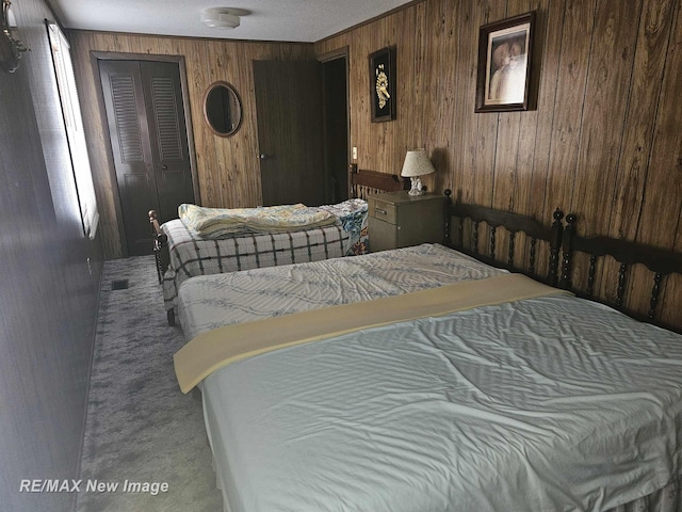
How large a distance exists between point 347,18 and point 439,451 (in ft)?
13.1

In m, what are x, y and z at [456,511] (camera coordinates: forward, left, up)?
(1.11, -0.29, -0.64)

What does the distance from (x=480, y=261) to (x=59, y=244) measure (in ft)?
7.80

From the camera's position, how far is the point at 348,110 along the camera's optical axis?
4754 millimetres

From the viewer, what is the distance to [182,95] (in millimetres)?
5066

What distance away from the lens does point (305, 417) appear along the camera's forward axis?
4.36ft

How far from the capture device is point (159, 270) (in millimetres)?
3498

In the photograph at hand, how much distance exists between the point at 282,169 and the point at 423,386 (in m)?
4.45

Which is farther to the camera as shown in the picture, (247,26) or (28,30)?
(247,26)

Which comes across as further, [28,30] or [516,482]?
[28,30]

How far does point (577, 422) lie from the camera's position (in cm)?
130

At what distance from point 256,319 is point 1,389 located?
1.04 metres

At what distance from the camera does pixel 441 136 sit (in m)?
3.35

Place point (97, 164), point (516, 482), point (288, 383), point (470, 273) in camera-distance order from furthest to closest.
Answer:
point (97, 164), point (470, 273), point (288, 383), point (516, 482)

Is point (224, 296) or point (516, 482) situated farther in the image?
point (224, 296)

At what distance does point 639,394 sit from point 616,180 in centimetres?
112

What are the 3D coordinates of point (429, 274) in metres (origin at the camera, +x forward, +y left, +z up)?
(2.55, -0.51, -0.11)

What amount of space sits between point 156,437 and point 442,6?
10.7 feet

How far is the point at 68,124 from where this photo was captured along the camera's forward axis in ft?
10.9

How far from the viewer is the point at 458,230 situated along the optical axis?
3.29 m

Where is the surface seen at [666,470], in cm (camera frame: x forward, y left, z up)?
(139, -102, -67)

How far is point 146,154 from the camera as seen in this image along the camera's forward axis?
501cm

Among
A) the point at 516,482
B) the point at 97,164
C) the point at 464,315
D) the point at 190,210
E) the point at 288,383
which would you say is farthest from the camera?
the point at 97,164
